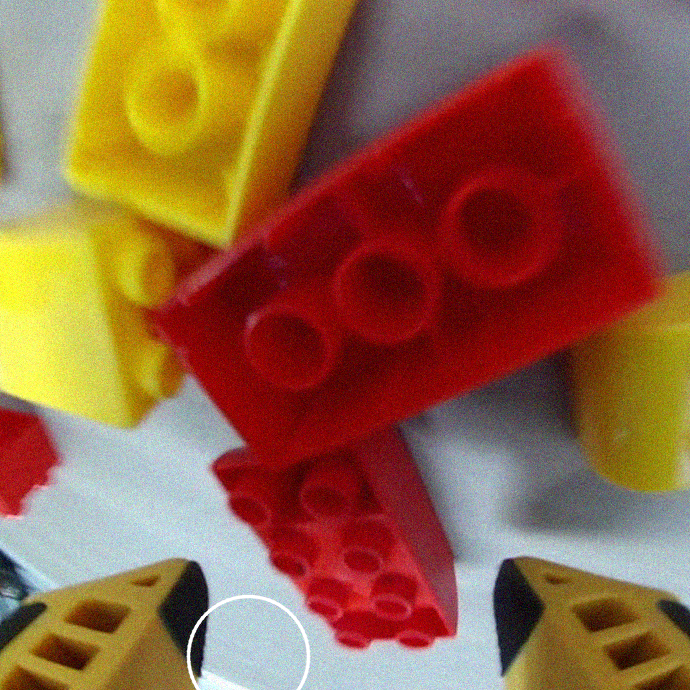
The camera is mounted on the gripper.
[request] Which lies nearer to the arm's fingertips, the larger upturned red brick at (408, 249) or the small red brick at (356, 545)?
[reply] small red brick
